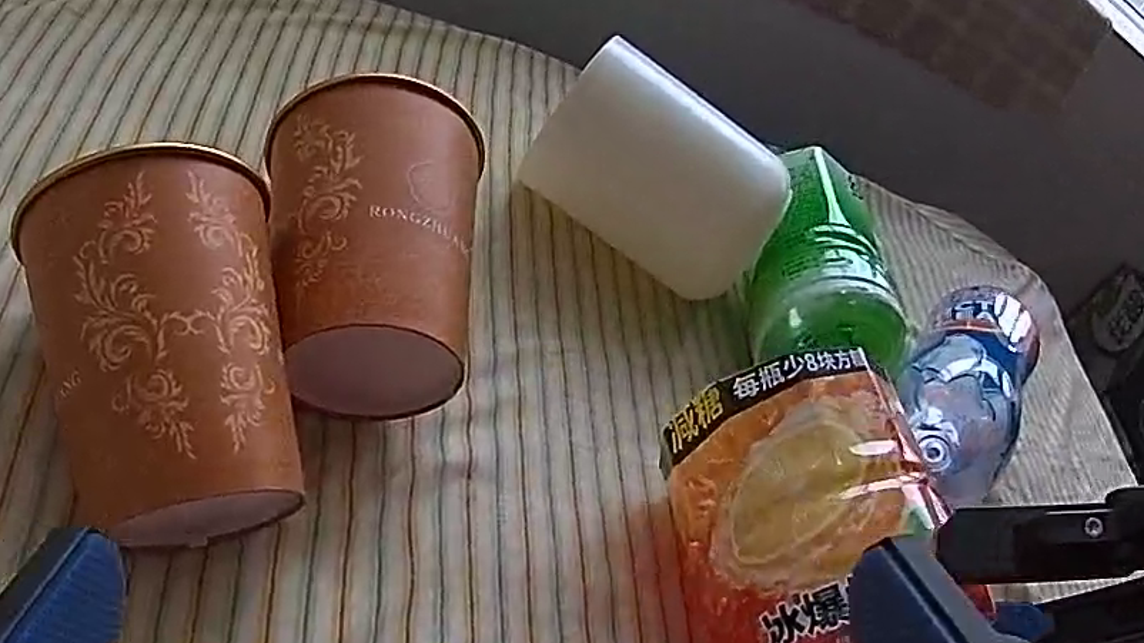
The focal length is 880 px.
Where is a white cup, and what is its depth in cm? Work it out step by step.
Location: (635, 156)
Edge pixels: (560, 103), (762, 246)
Size in pixels = √((762 − 560)² + (246 − 103)²) = 247 px
Real size ≈ 9.5 cm
Distance from the camera = focal length × real size ÷ size in pixels = 880 × 9.5 ÷ 247 = 33.8 cm
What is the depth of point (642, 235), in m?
0.35
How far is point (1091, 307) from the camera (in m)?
0.82
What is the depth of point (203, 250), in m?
0.20
